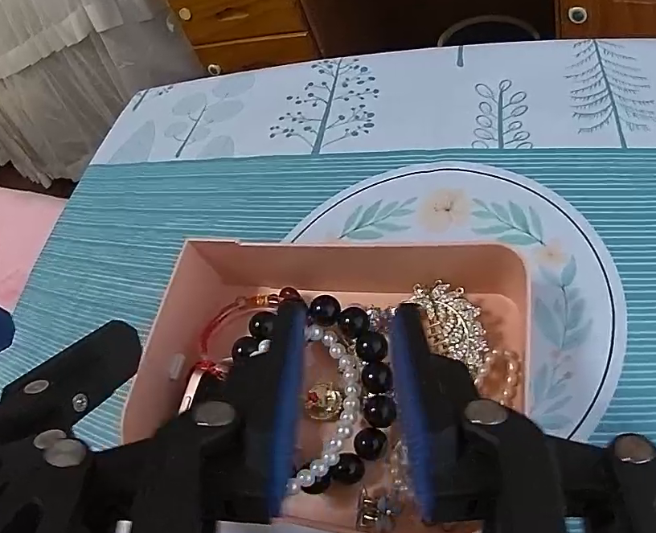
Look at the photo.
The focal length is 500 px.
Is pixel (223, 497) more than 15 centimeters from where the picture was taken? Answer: Nope.
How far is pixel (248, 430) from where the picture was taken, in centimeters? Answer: Approx. 8 centimeters.
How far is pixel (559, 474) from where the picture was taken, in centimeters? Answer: Approx. 7 centimeters.
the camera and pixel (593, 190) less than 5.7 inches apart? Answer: Nope.
